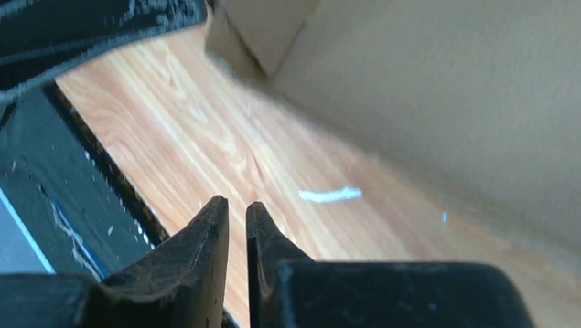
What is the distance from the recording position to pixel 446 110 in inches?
6.96

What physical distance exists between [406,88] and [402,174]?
0.040 metres

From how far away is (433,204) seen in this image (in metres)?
0.188

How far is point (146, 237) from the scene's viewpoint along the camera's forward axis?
275 millimetres

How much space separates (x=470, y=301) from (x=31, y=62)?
0.119m

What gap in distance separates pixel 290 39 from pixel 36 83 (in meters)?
0.121

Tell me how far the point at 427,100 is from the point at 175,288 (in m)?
0.148

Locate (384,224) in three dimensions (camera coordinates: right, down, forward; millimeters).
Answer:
(46, 30, 199)

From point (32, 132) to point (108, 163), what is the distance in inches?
3.40

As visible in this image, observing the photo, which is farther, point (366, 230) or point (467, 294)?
point (366, 230)

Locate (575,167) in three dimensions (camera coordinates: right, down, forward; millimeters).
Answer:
(110, 1, 163)

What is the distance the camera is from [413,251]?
0.196 m

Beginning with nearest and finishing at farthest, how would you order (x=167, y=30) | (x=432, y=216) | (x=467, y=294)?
(x=467, y=294), (x=167, y=30), (x=432, y=216)

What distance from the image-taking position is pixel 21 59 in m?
0.103

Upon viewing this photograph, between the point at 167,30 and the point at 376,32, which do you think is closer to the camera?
the point at 167,30

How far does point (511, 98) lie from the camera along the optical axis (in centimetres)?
16.6

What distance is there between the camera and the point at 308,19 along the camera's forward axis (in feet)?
0.631

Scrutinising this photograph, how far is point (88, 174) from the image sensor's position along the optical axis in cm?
28.7

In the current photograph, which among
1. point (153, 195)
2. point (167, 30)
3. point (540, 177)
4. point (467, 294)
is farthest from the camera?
point (153, 195)

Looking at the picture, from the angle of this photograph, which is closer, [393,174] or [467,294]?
[467,294]

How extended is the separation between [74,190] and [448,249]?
267 mm

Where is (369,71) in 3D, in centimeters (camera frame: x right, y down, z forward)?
(3.6, -4.3, 18.6)

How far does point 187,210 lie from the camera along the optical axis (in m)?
0.252
